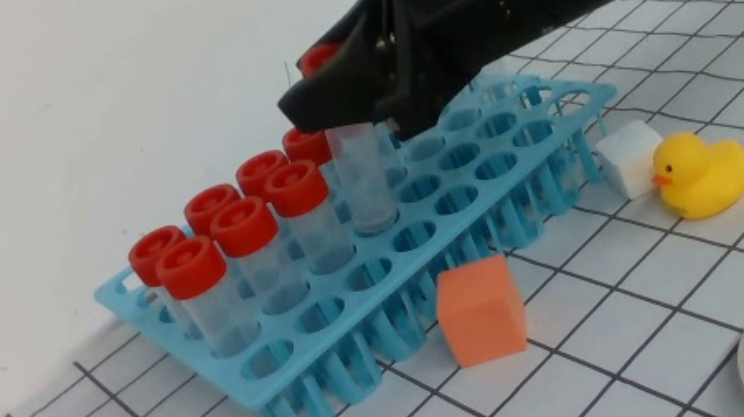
<question>I'd like the real length of the test tube at column 192, row 267, please.</question>
<answer>0.061 m</answer>
<question>Quick check: the white cube wider than 0.06 m? Answer yes or no.</question>
<answer>no</answer>
<question>For a two-finger grasp, how wide is the test tube at column 192, row 267?</question>
<answer>0.024 m</answer>
<question>Of the two, the white cube and the test tube at column 192, row 267, which is closest to the camera?</question>
<answer>the test tube</answer>
<question>What's the distance between the test tube at column 192, row 267 and the white cube at column 627, row 150?</question>
<answer>0.239 m</answer>
